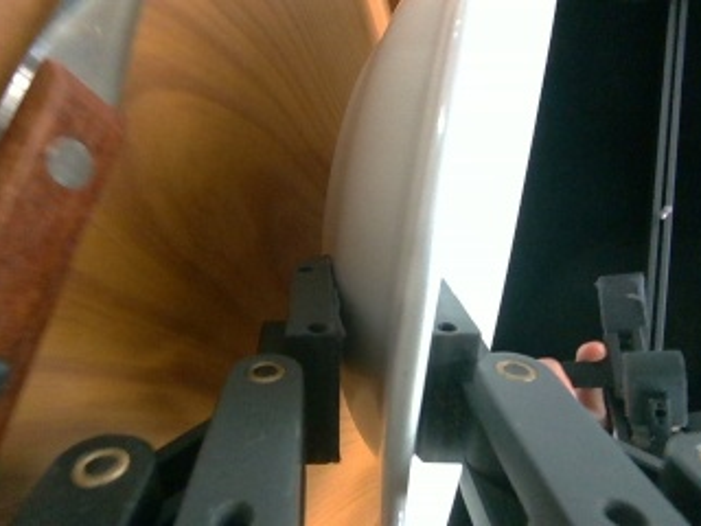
Which of the two, the surface at (x=191, y=196) or the surface at (x=377, y=115), is further from the camera?
The surface at (x=191, y=196)
For my depth test, please say which of the surface at (x=7, y=31) and the surface at (x=618, y=410) is the farther object.
The surface at (x=618, y=410)
Tell me the distance between the camera and the surface at (x=682, y=136).
124.7 cm
what is distance between the surface at (x=682, y=136) and the surface at (x=82, y=191)
150.5 cm
Along the viewing direction, how far away is the surface at (x=82, y=275)?
7.6 cm
Please report the distance between the lens and the surface at (x=82, y=191).
6.0 cm
how far away is the surface at (x=377, y=115) from the surface at (x=191, y=196)
4.4 cm
